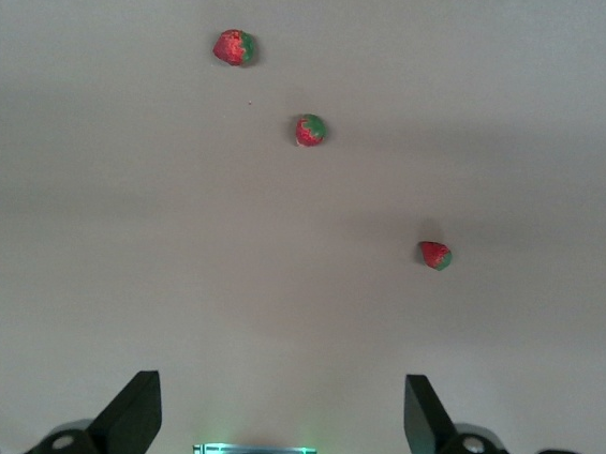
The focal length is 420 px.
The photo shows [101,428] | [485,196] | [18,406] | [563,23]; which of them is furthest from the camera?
[18,406]

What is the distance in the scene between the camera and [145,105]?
0.44 m

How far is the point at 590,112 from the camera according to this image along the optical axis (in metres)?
0.44

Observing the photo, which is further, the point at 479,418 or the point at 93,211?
the point at 479,418

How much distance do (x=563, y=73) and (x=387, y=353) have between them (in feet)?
1.34

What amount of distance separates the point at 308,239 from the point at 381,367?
0.24m

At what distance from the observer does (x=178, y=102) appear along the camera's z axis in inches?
17.18

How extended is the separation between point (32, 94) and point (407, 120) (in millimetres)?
391

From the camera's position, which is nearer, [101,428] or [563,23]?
[101,428]

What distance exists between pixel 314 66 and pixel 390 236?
21.6 centimetres

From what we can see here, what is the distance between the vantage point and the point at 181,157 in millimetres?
462

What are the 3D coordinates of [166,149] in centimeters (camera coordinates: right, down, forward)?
(-14.9, -8.5, 45.7)

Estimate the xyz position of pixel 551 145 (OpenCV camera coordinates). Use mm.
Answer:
(281, -93, 459)

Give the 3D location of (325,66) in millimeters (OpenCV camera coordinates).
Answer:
(23, -163, 422)

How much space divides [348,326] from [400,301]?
79mm

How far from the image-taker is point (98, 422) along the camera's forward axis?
0.380ft

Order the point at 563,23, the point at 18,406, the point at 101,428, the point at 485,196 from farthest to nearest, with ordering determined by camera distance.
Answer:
the point at 18,406 → the point at 485,196 → the point at 563,23 → the point at 101,428

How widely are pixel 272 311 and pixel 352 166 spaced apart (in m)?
0.22

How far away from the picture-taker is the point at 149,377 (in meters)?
0.15

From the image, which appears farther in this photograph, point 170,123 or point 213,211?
point 213,211

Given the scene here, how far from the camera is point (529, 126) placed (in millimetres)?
450

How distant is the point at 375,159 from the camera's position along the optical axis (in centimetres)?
46.5

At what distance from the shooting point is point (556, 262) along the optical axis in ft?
1.72
